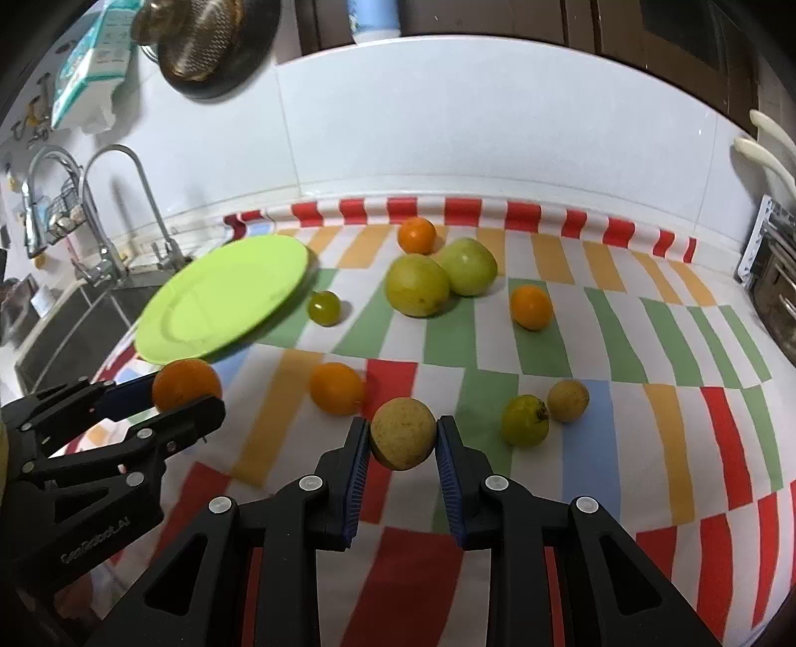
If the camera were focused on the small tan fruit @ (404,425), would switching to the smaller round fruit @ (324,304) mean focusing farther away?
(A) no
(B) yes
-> B
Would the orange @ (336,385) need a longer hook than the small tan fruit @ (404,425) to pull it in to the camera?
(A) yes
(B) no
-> A
